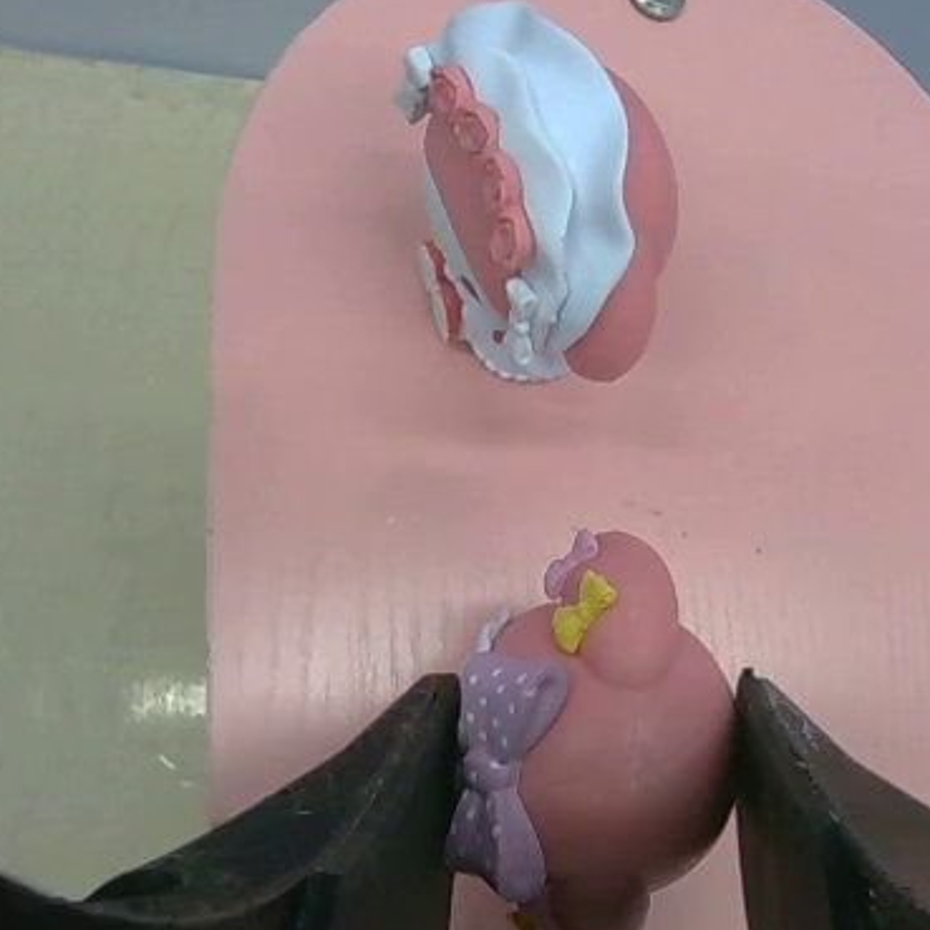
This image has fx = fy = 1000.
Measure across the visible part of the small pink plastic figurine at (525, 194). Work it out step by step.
True size ≈ 3.8 cm
Opposite edges: (427, 206), (674, 176)
Size in the image = √((674 - 427)² + (206 - 176)²) = 249 px
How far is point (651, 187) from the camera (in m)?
0.142
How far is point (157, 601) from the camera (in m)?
0.493
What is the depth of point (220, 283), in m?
0.173
